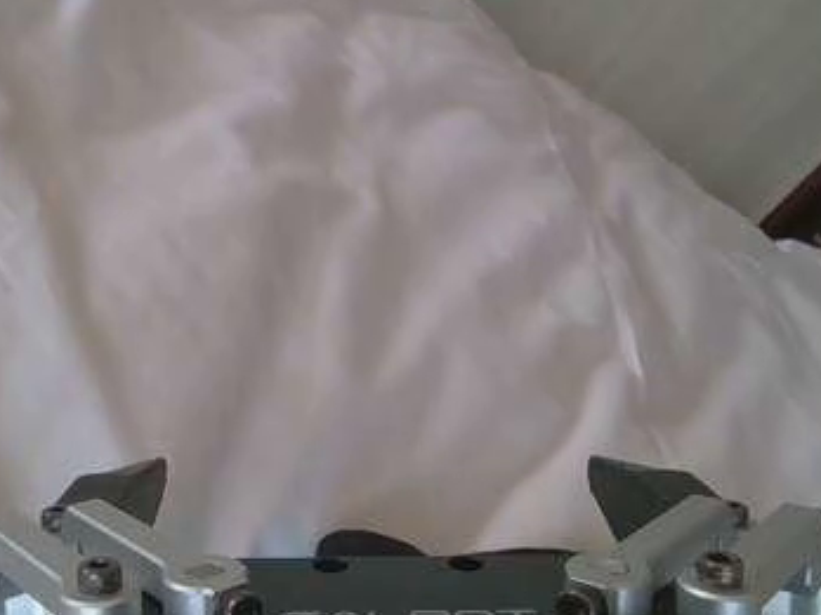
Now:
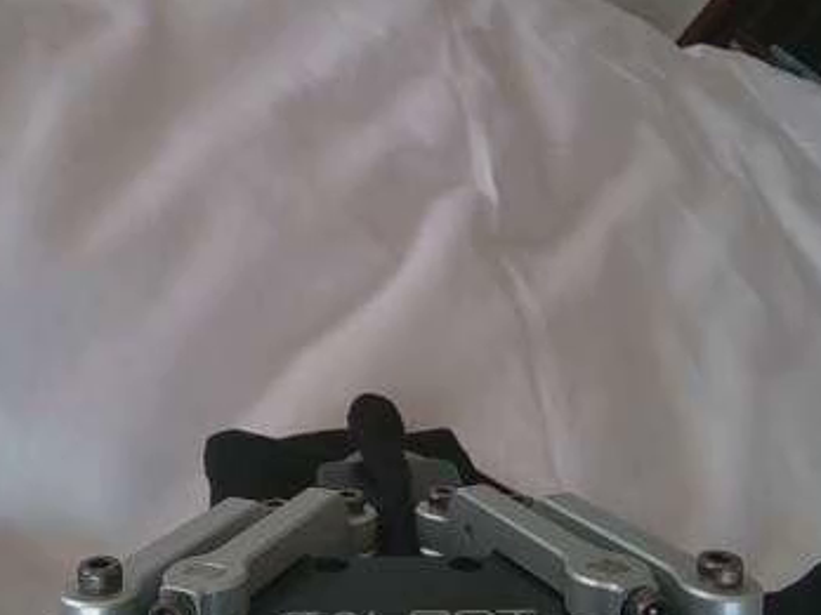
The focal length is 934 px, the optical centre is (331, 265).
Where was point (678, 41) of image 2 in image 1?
[765, 231]
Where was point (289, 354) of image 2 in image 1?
[510, 485]
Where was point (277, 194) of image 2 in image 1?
[486, 356]
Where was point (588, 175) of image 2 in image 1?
[707, 360]
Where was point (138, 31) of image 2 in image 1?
[375, 211]
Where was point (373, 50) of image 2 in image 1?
[537, 236]
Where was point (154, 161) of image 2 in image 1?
[403, 321]
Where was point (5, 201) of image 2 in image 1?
[319, 344]
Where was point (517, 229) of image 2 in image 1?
[659, 404]
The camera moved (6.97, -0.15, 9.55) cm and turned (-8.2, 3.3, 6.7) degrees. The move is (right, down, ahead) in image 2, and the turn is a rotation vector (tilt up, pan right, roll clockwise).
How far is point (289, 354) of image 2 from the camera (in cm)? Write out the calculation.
Same point in image 1: (510, 485)
Lens distortion: small
With the camera's turn undone = (510, 485) rotated by (8.2, -3.3, -6.7) degrees = (468, 328)
Parallax in x = 468 - 289 = 179 px
Pixels from centre = 468 - 331 = 137 px
Depth = (focal length × move right - pixels from centre × move ahead) / parallax = (934 × 6.97 - 137 × 9.55) / 179 = (6509.98 - 1308.35) / 179 = 5201.63 / 179 = 29.1 cm
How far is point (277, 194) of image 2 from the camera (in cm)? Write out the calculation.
Same point in image 1: (486, 356)
Lens distortion: small
With the camera's turn undone = (486, 356) rotated by (8.2, -3.3, -6.7) degrees = (433, 207)
Parallax in x = 433 - 277 = 156 px
Pixels from centre = 433 - 331 = 102 px
Depth = (focal length × move right - pixels from centre × move ahead) / parallax = (934 × 6.97 - 102 × 9.55) / 156 = (6509.98 - 974.1) / 156 = 5535.88 / 156 = 35.5 cm
